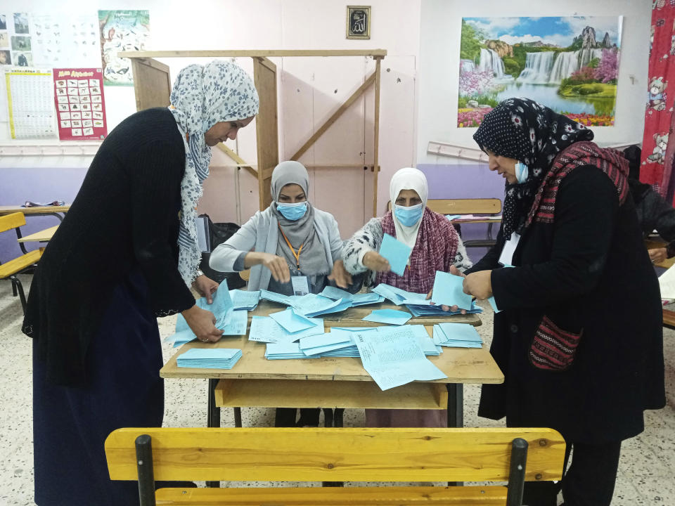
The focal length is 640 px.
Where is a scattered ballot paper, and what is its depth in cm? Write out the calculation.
Pixel: (394, 358)
Endpoints: (352, 339), (446, 377)
Size in the image = √((446 - 352)² + (377 - 339)²) = 101 px
True size ≈ 29.7 cm
Depth = focal length × true size / size in the image = 640 × 29.7 / 101 = 188.2 cm
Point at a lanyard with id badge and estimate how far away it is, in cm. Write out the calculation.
Pixel: (299, 279)
Endpoints: (280, 223), (303, 294)
Size in the image = √((303 - 280)² + (294 - 223)²) = 75 px
True size ≈ 29.7 cm
Depth = focal length × true size / size in the image = 640 × 29.7 / 75 = 253.4 cm
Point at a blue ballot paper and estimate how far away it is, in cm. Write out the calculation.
Pixel: (209, 358)
Endpoints: (176, 360), (240, 356)
Size in the image = √((240 - 176)² + (360 - 356)²) = 64 px
True size ≈ 18.7 cm
Depth = focal length × true size / size in the image = 640 × 18.7 / 64 = 187.0 cm
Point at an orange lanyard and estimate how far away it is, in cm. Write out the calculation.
Pixel: (292, 247)
Endpoints: (278, 222), (299, 269)
Size in the image = √((299 - 278)² + (269 - 222)²) = 51 px
True size ≈ 22.1 cm
Depth = focal length × true size / size in the image = 640 × 22.1 / 51 = 277.3 cm
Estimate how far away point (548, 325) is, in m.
1.803
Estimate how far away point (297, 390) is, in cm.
197.7
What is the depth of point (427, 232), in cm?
263.7
